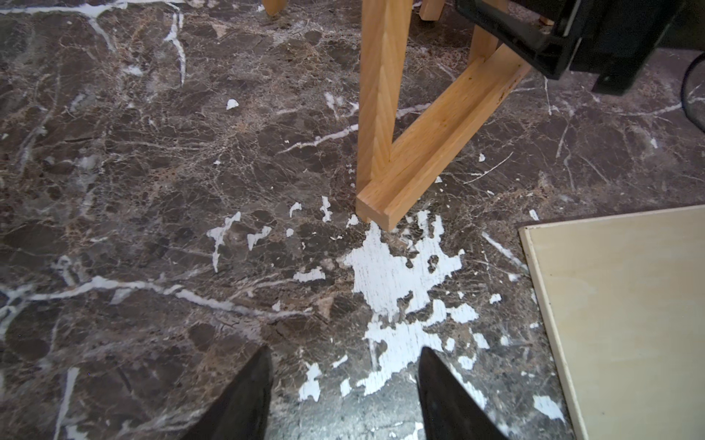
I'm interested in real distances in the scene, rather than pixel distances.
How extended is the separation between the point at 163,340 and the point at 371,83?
195 mm

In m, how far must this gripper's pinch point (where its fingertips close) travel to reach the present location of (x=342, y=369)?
0.09

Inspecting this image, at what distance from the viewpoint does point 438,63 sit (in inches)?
10.03

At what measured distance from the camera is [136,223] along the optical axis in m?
0.18

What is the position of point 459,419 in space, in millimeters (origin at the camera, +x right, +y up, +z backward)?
(29, -48, -63)

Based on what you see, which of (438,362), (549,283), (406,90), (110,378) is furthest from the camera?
(406,90)

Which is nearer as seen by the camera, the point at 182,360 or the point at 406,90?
the point at 182,360

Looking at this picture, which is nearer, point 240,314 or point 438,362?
point 438,362

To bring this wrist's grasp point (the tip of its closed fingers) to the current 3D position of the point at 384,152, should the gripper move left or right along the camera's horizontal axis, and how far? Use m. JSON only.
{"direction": "right", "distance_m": 0.024}

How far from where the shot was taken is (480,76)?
18.8 cm

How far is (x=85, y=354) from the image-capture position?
15.4 centimetres

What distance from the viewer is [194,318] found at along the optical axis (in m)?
0.17

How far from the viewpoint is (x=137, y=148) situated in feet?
0.62

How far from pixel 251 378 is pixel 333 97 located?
0.21 m

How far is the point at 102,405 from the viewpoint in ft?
0.49

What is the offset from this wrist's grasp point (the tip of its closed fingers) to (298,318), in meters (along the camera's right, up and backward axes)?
(-0.033, -0.017, -0.083)

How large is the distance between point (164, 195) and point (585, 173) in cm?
38.5

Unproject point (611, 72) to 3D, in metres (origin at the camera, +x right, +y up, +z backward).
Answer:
(0.136, 0.070, -0.125)

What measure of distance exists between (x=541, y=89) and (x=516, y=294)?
8.37 inches

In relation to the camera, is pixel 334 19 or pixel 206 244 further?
pixel 334 19

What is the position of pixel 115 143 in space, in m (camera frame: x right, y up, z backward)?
(-0.175, 0.055, -0.188)

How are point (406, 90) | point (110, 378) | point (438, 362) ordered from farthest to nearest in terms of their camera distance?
point (406, 90), point (110, 378), point (438, 362)

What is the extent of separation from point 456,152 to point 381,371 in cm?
15.7

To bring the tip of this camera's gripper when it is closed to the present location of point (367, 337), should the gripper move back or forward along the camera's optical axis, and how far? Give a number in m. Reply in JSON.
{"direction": "forward", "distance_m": 0.087}

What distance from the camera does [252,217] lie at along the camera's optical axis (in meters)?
0.19

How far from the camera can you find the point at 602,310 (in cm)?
21.0

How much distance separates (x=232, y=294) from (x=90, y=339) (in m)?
0.09
